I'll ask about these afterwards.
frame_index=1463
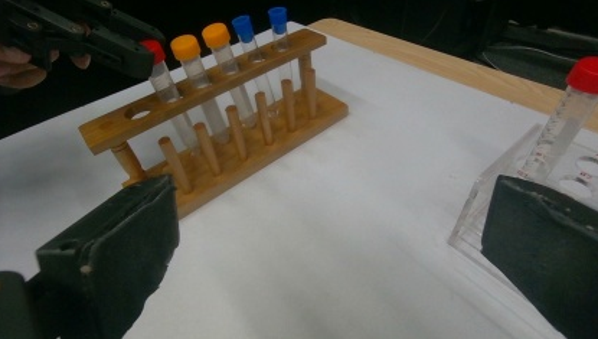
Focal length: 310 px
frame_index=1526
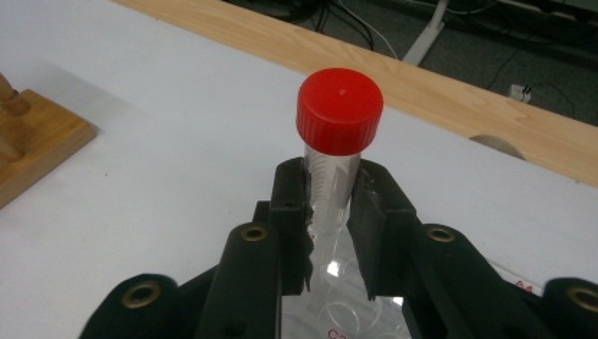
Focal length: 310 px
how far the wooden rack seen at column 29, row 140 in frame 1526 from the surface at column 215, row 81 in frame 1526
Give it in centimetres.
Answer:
Roughly 13.8 cm.
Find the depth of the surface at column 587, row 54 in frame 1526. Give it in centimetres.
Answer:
I'd say 138.2 cm.
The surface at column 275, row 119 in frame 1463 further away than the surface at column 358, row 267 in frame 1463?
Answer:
yes
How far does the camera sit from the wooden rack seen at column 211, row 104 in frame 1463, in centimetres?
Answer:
About 28.5 cm from the camera.
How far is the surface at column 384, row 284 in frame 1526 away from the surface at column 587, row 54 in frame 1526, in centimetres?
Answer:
188.5 cm or so.
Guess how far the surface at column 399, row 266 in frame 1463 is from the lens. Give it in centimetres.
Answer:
Roughly 23.1 cm from the viewpoint.
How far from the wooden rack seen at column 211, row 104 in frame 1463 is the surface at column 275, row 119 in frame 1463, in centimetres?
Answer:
8.0 cm
